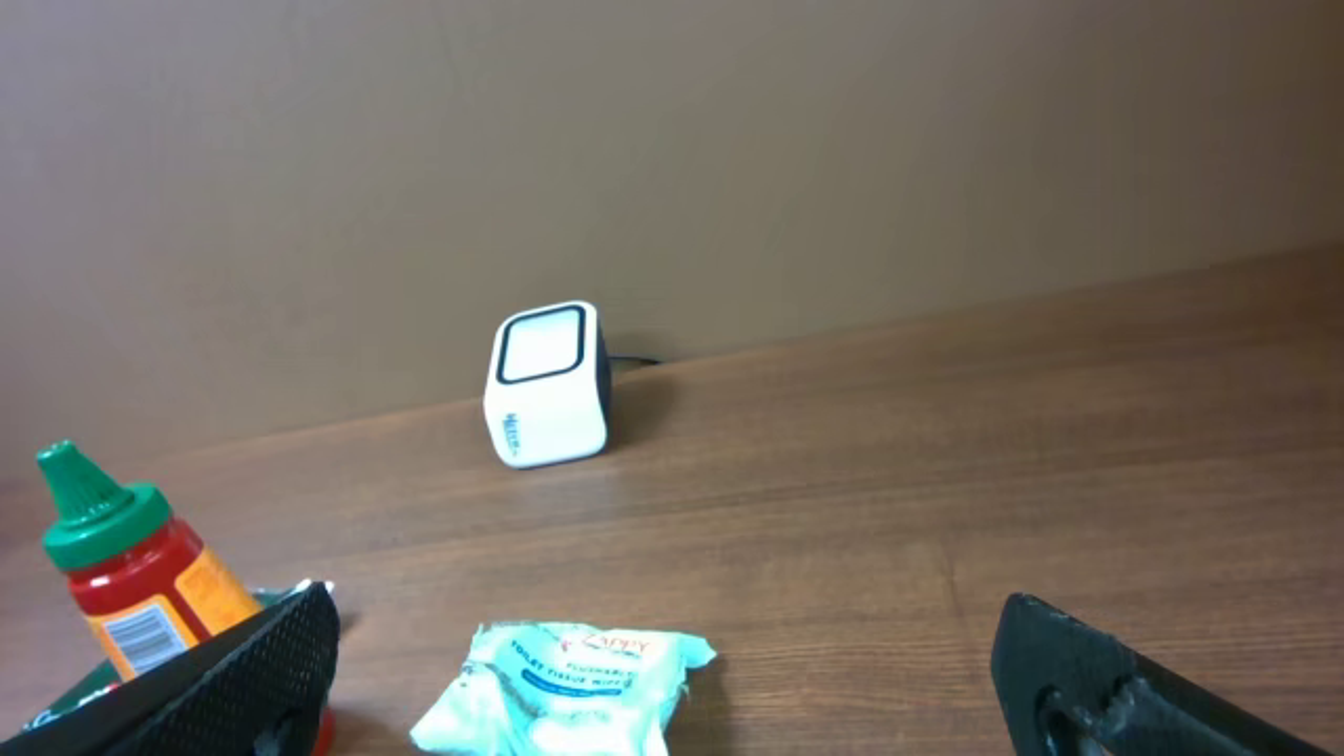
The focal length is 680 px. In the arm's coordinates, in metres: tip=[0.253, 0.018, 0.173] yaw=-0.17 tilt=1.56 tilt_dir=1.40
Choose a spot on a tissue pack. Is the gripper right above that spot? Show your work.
Tissue pack: at (568, 689)
Where the gripper would land: below the image
Gap right in the image ≈ -0.081 m
Gap up in the image ≈ 0.134 m
Image right, in the arm's axes = (cos(yaw), sin(yaw)) = (cos(-0.17), sin(-0.17)) = (0.986, -0.169)
Image up, in the arm's axes = (-sin(yaw), cos(yaw)) = (0.169, 0.986)
Move = gap right × image right + gap up × image up = -0.081 × (0.986, -0.169) + 0.134 × (0.169, 0.986) = (-0.057, 0.146) m
Goal = tip + move = (0.253, 0.018) + (-0.057, 0.146) = (0.196, 0.164) m
Distance to move = √((-0.057)² + 0.146²) = 0.157 m
Lined up (within 0.02 m)? 0.157 ≥ 0.02, so no
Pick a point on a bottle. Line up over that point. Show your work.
Bottle: at (127, 578)
Where the gripper would land: below the image
Gap right in the image ≈ -0.227 m
Gap up in the image ≈ 0.130 m
Image right, in the arm's axes = (cos(yaw), sin(yaw)) = (cos(-0.17), sin(-0.17)) = (0.986, -0.169)
Image up, in the arm's axes = (-sin(yaw), cos(yaw)) = (0.169, 0.986)
Move = gap right × image right + gap up × image up = -0.227 × (0.986, -0.169) + 0.130 × (0.169, 0.986) = (-0.202, 0.167) m
Goal = tip + move = (0.253, 0.018) + (-0.202, 0.167) = (0.051, 0.185) m
Distance to move = √((-0.202)² + 0.167²) = 0.262 m
Lined up before the move (within 0.02 m)? 0.262 ≥ 0.02, so no
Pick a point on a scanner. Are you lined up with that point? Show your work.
Scanner: at (549, 385)
Where the gripper would land: below the image
Gap right in the image ≈ -0.120 m
Gap up in the image ≈ 0.386 m
Image right, in the arm's axes = (cos(yaw), sin(yaw)) = (cos(-0.17), sin(-0.17)) = (0.986, -0.169)
Image up, in the arm's axes = (-sin(yaw), cos(yaw)) = (0.169, 0.986)
Move = gap right × image right + gap up × image up = -0.120 × (0.986, -0.169) + 0.386 × (0.169, 0.986) = (-0.053, 0.401) m
Goal = tip + move = (0.253, 0.018) + (-0.053, 0.401) = (0.200, 0.419) m
Distance to move = √((-0.053)² + 0.401²) = 0.404 m
Lined up (within 0.02 m)? 0.404 ≥ 0.02, so no
